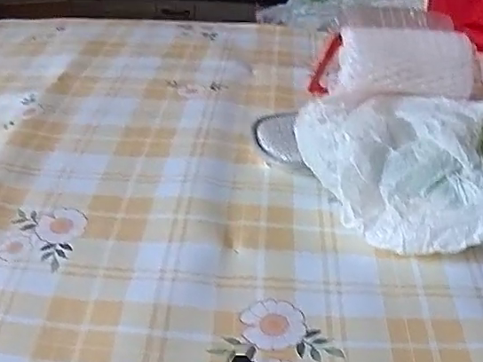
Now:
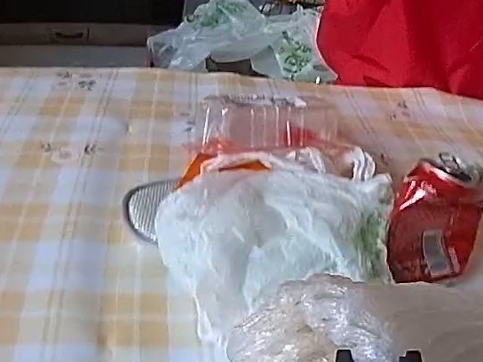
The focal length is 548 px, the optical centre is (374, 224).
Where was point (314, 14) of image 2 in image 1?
out of view
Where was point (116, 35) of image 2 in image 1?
[223, 13]
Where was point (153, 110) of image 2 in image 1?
[275, 58]
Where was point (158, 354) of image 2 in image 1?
[283, 256]
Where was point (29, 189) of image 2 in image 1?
[157, 116]
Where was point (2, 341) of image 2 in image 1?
[127, 238]
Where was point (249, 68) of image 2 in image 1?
hidden
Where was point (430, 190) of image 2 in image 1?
out of view
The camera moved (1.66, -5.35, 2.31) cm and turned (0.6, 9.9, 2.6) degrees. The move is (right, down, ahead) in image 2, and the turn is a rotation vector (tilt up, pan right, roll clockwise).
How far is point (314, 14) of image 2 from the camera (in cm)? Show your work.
Same point in image 1: out of view, so can't triangulate
Depth ~ 132.3 cm
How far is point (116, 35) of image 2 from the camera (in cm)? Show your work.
Same point in image 1: (223, 13)
Lens distortion: too large to triangulate
Depth ~ 182.4 cm
